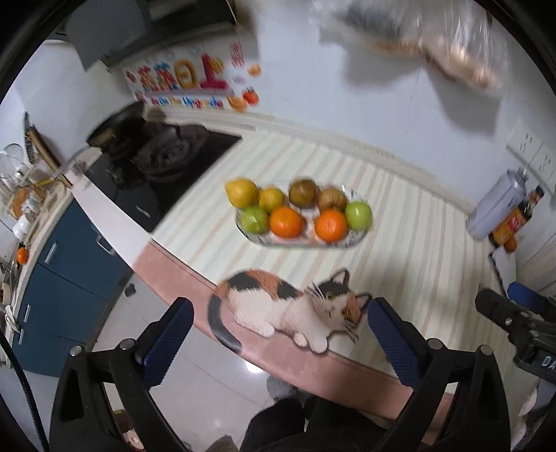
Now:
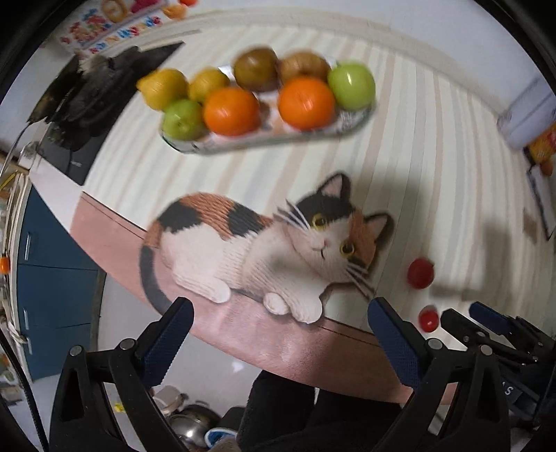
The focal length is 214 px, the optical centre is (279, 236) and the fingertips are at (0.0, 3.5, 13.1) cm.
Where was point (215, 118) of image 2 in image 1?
[277, 227]
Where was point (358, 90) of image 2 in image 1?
[361, 219]
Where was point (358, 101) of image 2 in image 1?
[360, 225]
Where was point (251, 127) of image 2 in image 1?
[296, 235]
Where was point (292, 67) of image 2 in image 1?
[325, 199]
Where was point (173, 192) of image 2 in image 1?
[240, 265]
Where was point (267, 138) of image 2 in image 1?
[305, 244]
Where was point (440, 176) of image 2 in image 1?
[408, 267]
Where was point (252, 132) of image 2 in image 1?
[296, 238]
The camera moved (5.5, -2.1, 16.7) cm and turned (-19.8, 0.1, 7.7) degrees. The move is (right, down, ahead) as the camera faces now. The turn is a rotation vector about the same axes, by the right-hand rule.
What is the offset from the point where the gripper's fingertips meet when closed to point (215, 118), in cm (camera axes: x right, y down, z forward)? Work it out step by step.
Same point in image 1: (277, 227)
Lens distortion: too large to triangulate
Estimated depth ~ 19.6 cm
Right of the camera ~ -6.9 cm
Down from the camera ~ -12.6 cm
Offset = (right, down, depth) - fingertips = (-6.9, -12.6, 19.6) - (0.0, 3.5, 13.1) = (-6.9, -16.1, 6.5) cm
Would closing now pinch that exact spot? no
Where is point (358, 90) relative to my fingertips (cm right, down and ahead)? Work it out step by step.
Same point in image 1: (361, 219)
Lens distortion: too large to triangulate
Estimated depth ~ 17.5 cm
Right of the camera ~ 8.3 cm
Down from the camera ~ -15.4 cm
Offset = (right, down, depth) - fingertips = (8.3, -15.4, 17.5) - (0.0, 3.5, 13.1) = (8.3, -18.9, 4.4) cm
Would closing now pinch that exact spot? no
